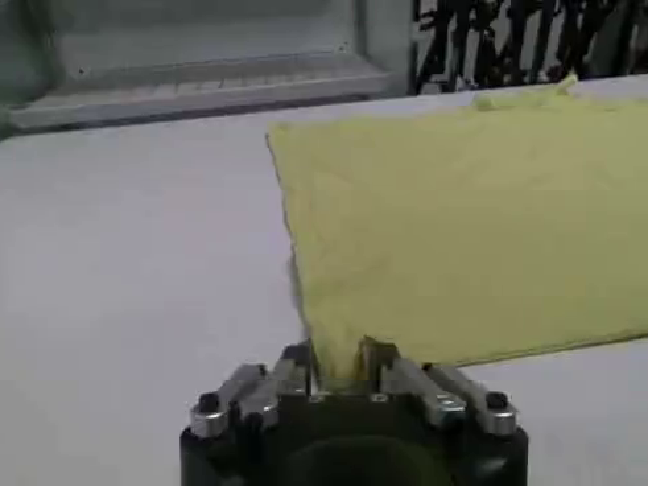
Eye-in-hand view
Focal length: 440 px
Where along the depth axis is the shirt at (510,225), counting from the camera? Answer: That's 33.1 cm.
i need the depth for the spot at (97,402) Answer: 20.5 cm or so.
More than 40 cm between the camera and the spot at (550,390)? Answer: no
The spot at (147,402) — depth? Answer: Roughly 20.4 cm.
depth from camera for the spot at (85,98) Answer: It's 104.5 cm away.
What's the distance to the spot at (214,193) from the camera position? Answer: Approximately 40.5 cm.
